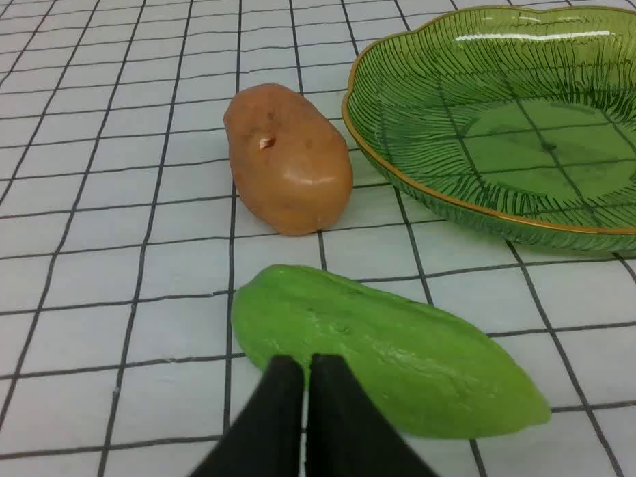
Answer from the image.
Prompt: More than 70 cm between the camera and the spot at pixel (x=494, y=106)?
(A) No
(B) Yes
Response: (A) No

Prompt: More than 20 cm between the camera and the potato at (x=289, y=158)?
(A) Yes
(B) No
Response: (A) Yes

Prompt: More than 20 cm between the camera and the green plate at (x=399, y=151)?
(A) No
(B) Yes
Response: (B) Yes

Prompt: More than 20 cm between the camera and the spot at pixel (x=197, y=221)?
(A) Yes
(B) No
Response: (A) Yes

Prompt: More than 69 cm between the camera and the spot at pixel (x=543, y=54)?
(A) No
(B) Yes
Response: (A) No

